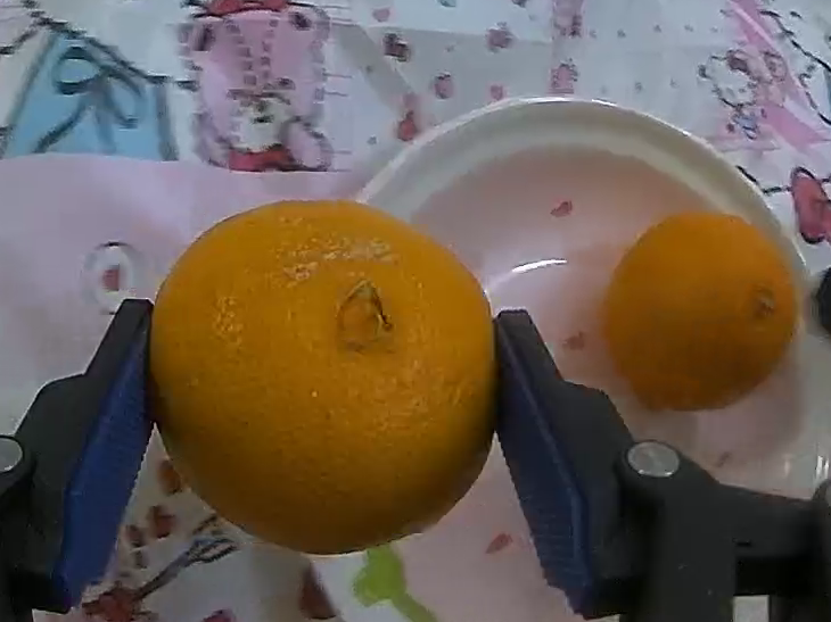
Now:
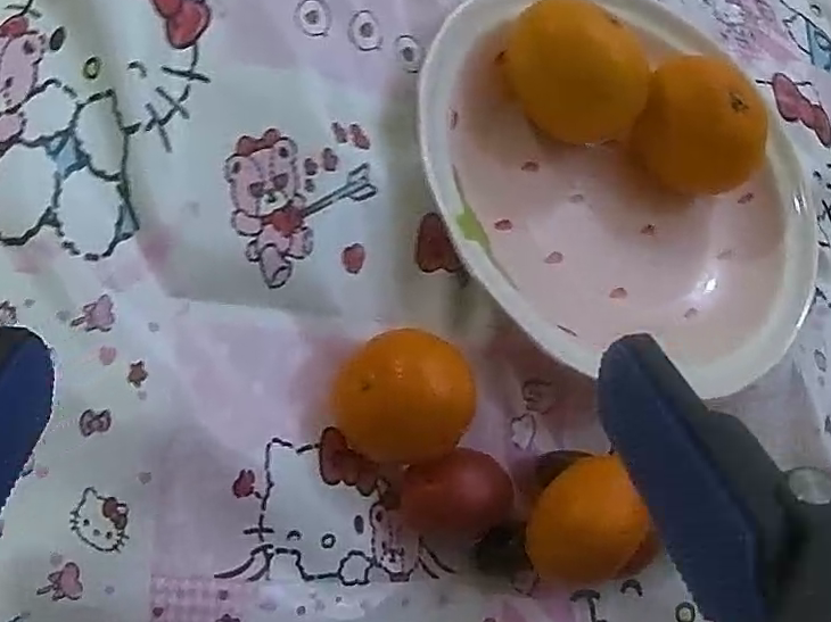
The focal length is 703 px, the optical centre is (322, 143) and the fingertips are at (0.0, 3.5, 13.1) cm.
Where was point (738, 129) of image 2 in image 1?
[759, 336]
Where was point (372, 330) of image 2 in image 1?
out of view
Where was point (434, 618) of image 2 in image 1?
out of view
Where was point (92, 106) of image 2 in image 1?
out of view
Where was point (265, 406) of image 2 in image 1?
out of view
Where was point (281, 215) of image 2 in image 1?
[111, 601]
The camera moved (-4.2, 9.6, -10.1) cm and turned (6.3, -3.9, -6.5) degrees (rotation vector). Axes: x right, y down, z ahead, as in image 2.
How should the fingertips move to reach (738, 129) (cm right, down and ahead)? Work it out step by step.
Match in image 1: (759, 336)
Lens distortion: too large to triangulate
Depth ≈ 25.1 cm
Right of the camera ≈ 17.0 cm
Down from the camera ≈ -0.6 cm
From the fingertips = (right, down, depth) − fingertips = (17.0, -0.6, 25.1) − (0.0, 3.5, 13.1) = (17.0, -4.1, 12.0) cm
Between the fingers? no
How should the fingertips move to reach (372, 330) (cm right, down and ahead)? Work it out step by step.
Match in image 1: out of view, so can't triangulate
Depth ≈ 22.8 cm
Right of the camera ≈ 1.7 cm
Down from the camera ≈ 6.2 cm
From the fingertips = (right, down, depth) − fingertips = (1.7, 6.2, 22.8) − (0.0, 3.5, 13.1) = (1.7, 2.7, 9.7) cm
Between the fingers? no
